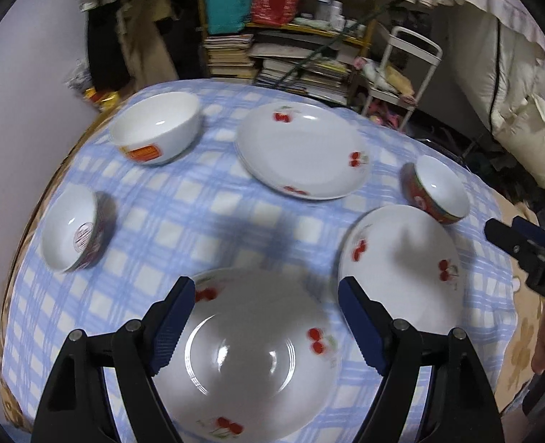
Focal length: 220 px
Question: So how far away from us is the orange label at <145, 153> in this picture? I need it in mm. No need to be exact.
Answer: 226 mm.

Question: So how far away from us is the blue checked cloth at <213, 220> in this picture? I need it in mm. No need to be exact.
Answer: 244 mm.

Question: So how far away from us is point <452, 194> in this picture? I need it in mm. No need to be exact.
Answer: 269 mm.

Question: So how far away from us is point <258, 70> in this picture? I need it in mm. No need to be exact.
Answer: 854 mm.

